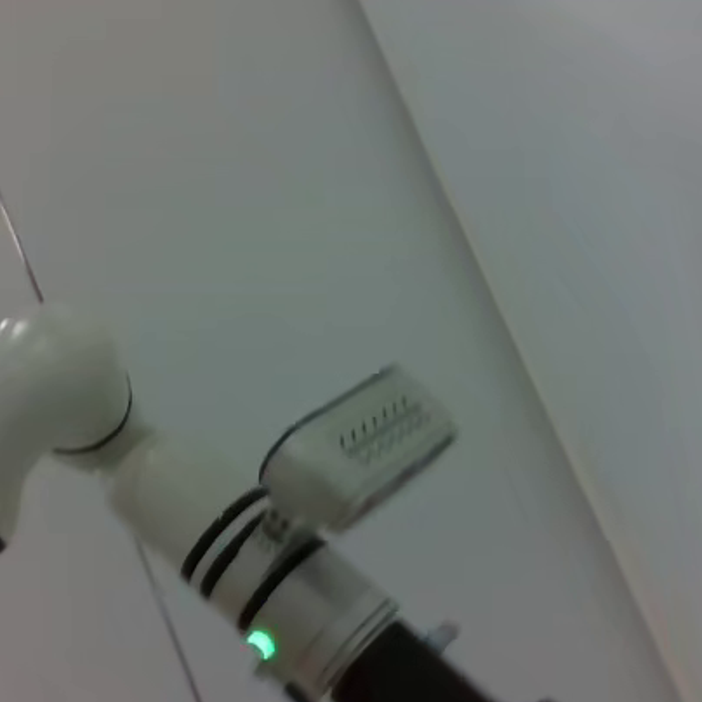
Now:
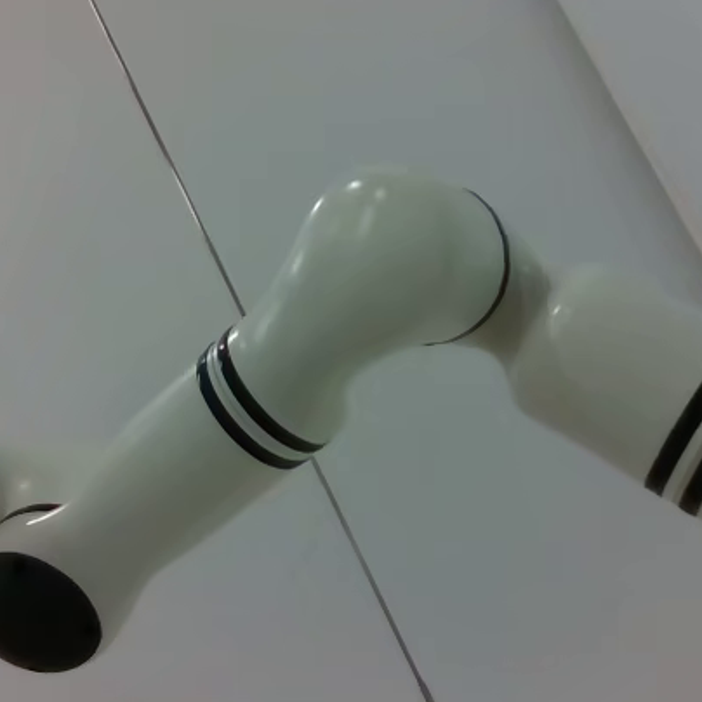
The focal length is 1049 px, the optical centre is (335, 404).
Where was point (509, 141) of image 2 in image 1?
[340, 211]
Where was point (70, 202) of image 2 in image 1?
out of view
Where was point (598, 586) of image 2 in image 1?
hidden
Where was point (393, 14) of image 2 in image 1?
[236, 75]
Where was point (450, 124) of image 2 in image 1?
[284, 188]
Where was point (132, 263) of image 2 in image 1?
out of view
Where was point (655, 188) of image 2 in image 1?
[473, 270]
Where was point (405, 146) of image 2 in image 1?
[238, 205]
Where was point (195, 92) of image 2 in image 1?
[28, 127]
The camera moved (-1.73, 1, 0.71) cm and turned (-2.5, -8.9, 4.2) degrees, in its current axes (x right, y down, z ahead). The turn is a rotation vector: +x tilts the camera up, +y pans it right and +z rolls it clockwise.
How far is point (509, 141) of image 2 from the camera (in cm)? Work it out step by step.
Match in image 1: (340, 211)
Lens distortion: small
Corrected for the turn = (340, 211) rotated by (2.5, 8.9, -4.2) degrees = (489, 155)
Parallax in x = 489 - 509 = -20 px
Pixels from centre = 489 - 335 = 154 px
Depth = (focal length × move right - pixels from centre × move ahead) / parallax = (1049 × (-1.73) - 154 × 0.71) / (-20) = (-1814.77 - 109.34) / (-20) = -1924.11 / (-20) = 96.2 cm
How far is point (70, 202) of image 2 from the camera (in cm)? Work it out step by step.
Match in image 1: out of view, so can't triangulate
Depth ≈ 91.7 cm
